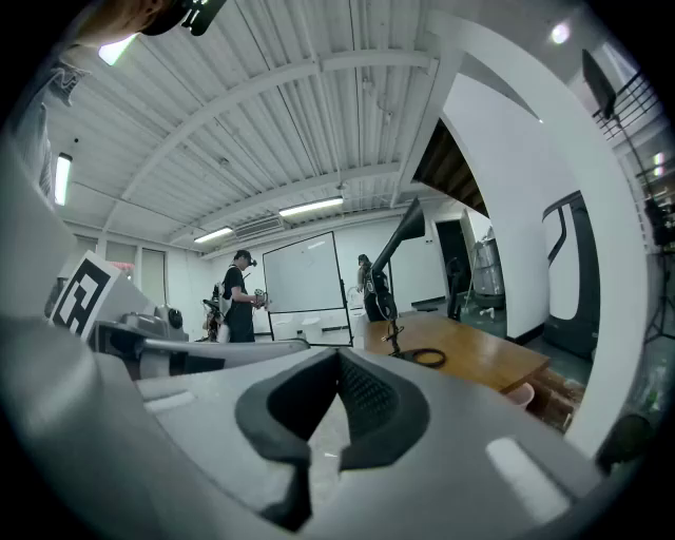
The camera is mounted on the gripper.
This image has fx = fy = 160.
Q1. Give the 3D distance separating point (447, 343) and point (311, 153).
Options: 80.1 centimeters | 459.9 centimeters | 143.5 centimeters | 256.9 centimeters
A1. 256.9 centimeters

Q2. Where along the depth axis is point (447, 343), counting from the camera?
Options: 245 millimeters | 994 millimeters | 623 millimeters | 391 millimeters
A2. 623 millimeters

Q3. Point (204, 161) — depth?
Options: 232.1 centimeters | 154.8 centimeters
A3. 154.8 centimeters

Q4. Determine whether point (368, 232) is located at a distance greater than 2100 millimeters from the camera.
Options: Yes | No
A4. Yes

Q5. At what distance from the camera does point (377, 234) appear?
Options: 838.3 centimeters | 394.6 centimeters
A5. 394.6 centimeters

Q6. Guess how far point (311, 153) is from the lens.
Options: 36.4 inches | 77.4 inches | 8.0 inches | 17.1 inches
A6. 77.4 inches

